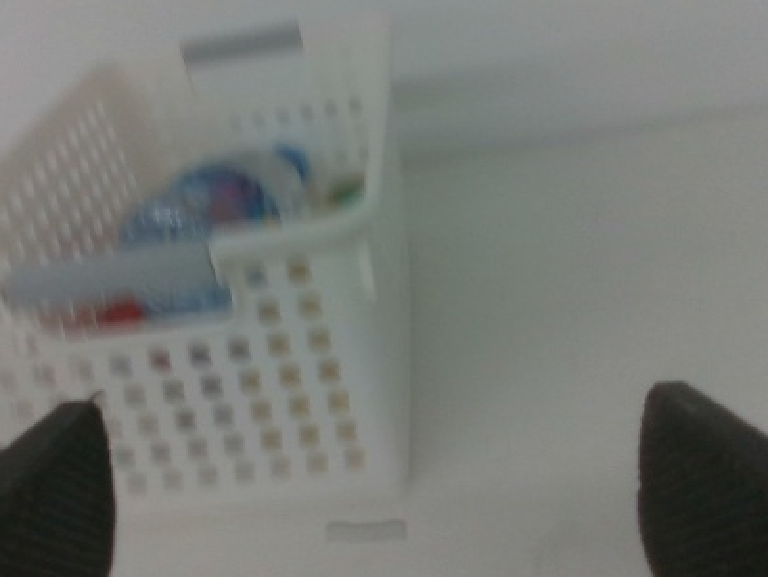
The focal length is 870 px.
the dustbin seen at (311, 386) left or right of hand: left
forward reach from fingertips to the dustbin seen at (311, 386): 0.18 meters
